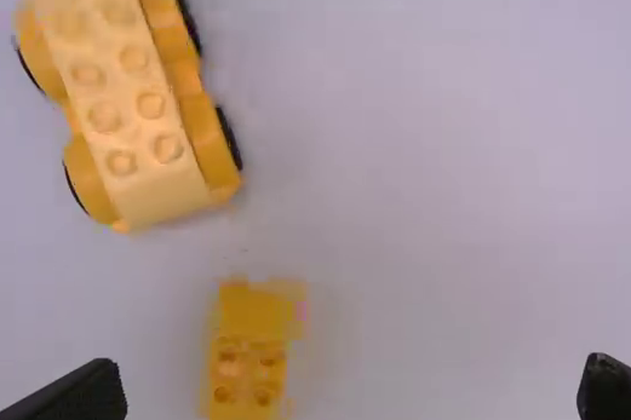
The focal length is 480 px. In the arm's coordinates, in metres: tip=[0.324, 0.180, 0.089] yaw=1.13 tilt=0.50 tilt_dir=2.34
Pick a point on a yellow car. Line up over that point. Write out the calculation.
Yellow car: at (109, 46)
Spot straight below the gripper: (299, 290)
Error right in the picture ≈ -0.068 m
Error up in the picture ≈ 0.092 m
Picture right, in the arm's axes = (cos(yaw), sin(yaw)) = (cos(1.13), sin(1.13)) = (0.427, 0.904)
Picture up, in the arm's axes = (-sin(yaw), cos(yaw)) = (-0.904, 0.427)
Move = error right · picture right + error up · picture up = -0.068 · (0.427, 0.904) + 0.092 · (-0.904, 0.427) = (-0.112, -0.022) m
Goal = tip + move = (0.324, 0.180) + (-0.112, -0.022) = (0.212, 0.158) m
Length of the move = √((-0.112)² + (-0.022)²) = 0.114 m
Lined up to begin with (within 0.02 m)? 0.114 ≥ 0.02, so no
